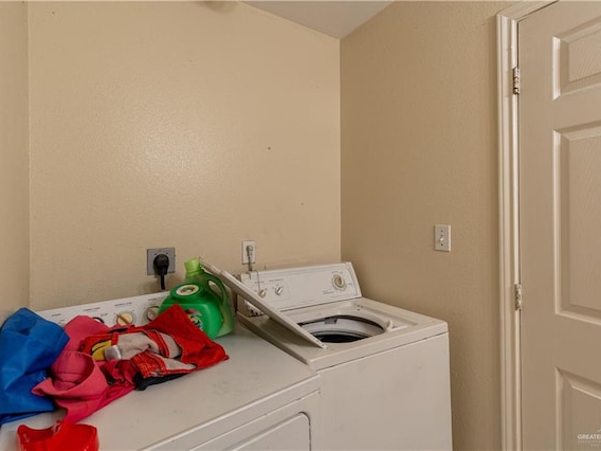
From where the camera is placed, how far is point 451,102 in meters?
1.50

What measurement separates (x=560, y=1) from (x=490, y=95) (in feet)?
1.14

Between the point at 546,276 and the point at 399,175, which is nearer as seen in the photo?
the point at 546,276

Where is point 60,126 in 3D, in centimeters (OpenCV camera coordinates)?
(-103, -42, 136)

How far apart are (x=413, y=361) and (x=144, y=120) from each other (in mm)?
1622

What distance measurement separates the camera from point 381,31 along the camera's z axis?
185 cm

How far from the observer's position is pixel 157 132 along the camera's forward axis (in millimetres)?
1571

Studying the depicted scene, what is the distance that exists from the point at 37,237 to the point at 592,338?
215cm

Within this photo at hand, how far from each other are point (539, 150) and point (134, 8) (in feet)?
6.19

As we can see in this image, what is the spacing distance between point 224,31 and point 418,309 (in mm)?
1834

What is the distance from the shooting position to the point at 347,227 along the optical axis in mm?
2128

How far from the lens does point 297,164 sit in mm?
2010

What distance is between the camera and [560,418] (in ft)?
3.91

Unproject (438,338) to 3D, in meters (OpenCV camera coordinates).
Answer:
(0.59, 0.48, 1.37)

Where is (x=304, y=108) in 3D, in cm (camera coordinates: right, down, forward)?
(2, -75, 204)

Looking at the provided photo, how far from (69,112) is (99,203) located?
1.33 ft

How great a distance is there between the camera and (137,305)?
137 cm

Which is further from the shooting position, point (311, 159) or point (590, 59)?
point (311, 159)

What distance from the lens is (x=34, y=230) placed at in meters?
1.32

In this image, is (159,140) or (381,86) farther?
(381,86)

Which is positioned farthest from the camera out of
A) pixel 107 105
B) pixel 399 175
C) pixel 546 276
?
pixel 399 175

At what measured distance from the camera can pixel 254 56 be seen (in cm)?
185

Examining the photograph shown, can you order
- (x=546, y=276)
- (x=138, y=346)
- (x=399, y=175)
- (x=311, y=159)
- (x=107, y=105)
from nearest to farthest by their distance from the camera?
(x=138, y=346)
(x=546, y=276)
(x=107, y=105)
(x=399, y=175)
(x=311, y=159)
